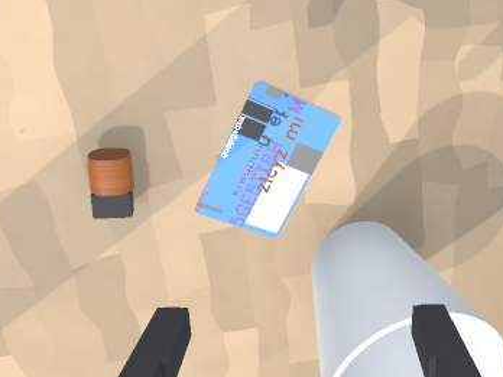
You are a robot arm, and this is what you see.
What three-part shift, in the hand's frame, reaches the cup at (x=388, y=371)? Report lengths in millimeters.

48 right, 107 down, 85 forward

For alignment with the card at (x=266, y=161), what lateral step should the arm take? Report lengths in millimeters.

22 left

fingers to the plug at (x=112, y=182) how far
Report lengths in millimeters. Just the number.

130

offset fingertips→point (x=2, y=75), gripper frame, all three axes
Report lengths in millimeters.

143 left, 66 up, 90 forward

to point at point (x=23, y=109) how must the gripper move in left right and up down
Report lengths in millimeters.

138 left, 49 up

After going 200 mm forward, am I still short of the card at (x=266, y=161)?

no

